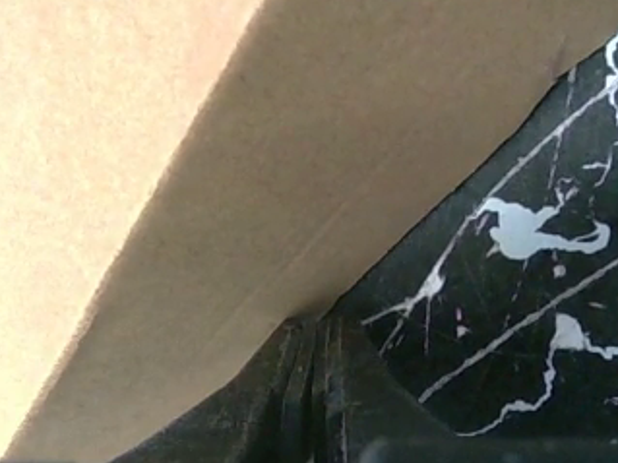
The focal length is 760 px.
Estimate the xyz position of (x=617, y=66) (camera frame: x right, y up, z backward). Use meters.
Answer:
(0.044, 0.024, -0.107)

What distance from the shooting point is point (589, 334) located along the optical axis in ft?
0.38

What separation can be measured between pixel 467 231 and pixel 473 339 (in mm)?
19

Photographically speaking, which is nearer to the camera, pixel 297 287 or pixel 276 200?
pixel 276 200

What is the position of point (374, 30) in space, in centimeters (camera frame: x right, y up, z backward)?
(0.8, 2.3, -8.6)

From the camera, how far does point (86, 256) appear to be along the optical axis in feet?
0.37

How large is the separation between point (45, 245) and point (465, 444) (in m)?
0.10

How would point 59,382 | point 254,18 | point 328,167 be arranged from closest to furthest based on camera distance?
1. point 254,18
2. point 328,167
3. point 59,382

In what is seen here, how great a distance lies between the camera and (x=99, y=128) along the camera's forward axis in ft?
0.35

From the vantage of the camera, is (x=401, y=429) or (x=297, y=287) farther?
(x=297, y=287)

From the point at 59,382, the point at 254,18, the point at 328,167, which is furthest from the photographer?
the point at 59,382

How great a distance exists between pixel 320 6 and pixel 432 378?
0.08 m

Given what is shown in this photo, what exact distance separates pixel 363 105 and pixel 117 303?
0.05 metres

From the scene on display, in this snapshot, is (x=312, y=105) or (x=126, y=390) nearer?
(x=312, y=105)

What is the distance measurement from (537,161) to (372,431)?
5.6 centimetres

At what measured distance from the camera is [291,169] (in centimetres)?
10.4

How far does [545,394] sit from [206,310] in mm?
58

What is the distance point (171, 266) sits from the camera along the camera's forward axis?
113 millimetres

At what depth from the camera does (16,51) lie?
0.12 metres

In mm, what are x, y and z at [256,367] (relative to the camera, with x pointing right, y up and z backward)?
(-7, -19, -110)

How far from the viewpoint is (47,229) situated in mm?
119

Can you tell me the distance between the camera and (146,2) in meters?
0.09

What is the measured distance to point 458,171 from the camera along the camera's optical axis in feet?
0.41
